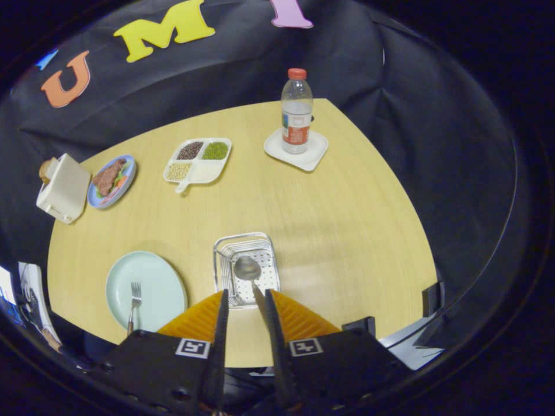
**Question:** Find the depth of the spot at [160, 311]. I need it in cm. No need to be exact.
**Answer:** About 24 centimetres.

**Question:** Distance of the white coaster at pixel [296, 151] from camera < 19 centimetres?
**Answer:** no

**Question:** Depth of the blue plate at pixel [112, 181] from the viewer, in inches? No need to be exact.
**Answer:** Approximately 15 inches.

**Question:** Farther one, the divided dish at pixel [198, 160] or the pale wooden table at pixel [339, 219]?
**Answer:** It's the divided dish.

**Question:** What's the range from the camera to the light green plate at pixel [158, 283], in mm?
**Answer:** It's roughly 266 millimetres from the lens.

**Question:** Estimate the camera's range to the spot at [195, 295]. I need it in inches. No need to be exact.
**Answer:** Its depth is about 10 inches.

